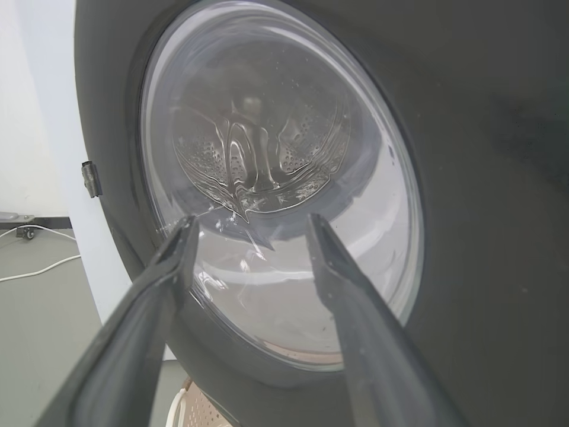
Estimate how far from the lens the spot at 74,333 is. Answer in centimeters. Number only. 65.8
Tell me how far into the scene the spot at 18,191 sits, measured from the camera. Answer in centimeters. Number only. 93.8
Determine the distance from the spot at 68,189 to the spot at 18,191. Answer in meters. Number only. 0.847
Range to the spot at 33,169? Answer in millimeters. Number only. 911
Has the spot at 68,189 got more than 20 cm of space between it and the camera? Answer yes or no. Yes
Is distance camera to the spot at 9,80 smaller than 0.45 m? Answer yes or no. No
